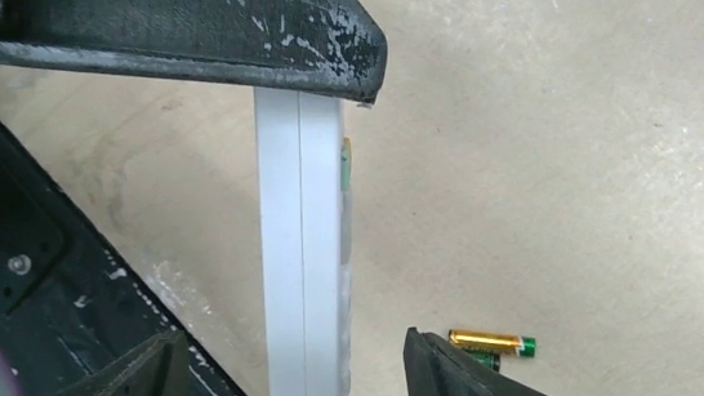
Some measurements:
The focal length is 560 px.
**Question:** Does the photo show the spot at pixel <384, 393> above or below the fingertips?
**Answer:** Below.

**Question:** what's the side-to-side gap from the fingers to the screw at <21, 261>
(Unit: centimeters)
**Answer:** Left 18.3 cm.

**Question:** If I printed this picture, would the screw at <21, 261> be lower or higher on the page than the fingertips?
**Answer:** Higher.

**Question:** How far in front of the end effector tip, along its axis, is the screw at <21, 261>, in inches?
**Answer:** Around 6.2 in.

